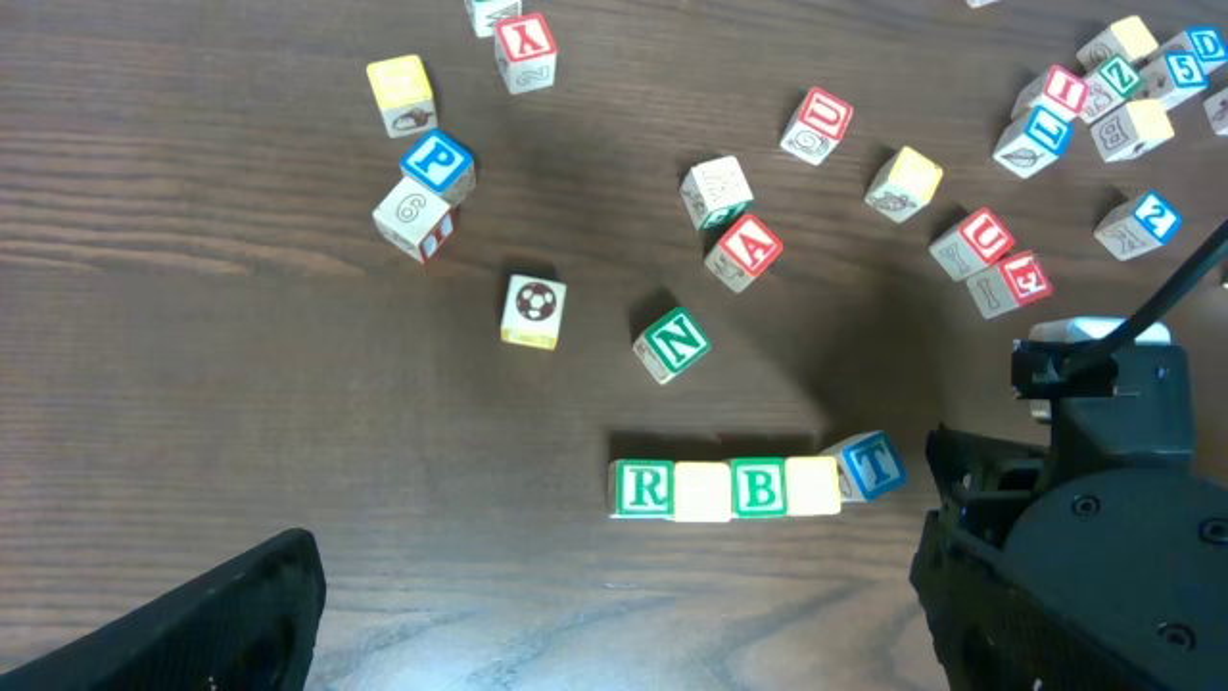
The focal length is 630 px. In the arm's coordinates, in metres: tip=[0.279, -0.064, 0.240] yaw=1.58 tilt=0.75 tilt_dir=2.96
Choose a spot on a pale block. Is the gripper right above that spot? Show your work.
Pale block: pixel (701, 478)
Going straight down, the gripper lands at: (530, 534)
Error right in the image ≈ 0.084 m
Error up in the image ≈ 0.029 m
Image right, in the arm's axes = (cos(yaw), sin(yaw)) = (cos(1.58), sin(1.58)) = (-0.009, 1.000)
Image up, in the arm's axes = (-sin(yaw), cos(yaw)) = (-1.000, -0.009)
Move = error right · image right + error up · image up = 0.084 · (-0.009, 1.000) + 0.029 · (-1.000, -0.009) = (-0.030, 0.084) m
Goal = tip + move = (0.279, -0.064) + (-0.030, 0.084) = (0.249, 0.020) m
Distance to move = √((-0.030)² + 0.084²) = 0.089 m
Lined up (within 0.02 m)? 0.089 ≥ 0.02, so no
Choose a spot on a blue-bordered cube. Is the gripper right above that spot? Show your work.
Blue-bordered cube: pixel (436, 162)
Going straight down, the gripper lands at: (530, 534)
Error right in the image ≈ -0.062 m
Error up in the image ≈ 0.195 m
Image right, in the arm's axes = (cos(yaw), sin(yaw)) = (cos(1.58), sin(1.58)) = (-0.009, 1.000)
Image up, in the arm's axes = (-sin(yaw), cos(yaw)) = (-1.000, -0.009)
Move = error right · image right + error up · image up = -0.062 · (-0.009, 1.000) + 0.195 · (-1.000, -0.009) = (-0.194, -0.064) m
Goal = tip + move = (0.279, -0.064) + (-0.194, -0.064) = (0.085, -0.128) m
Distance to move = √((-0.194)² + (-0.064)²) = 0.204 m
Lined up (within 0.02 m)? 0.204 ≥ 0.02, so no
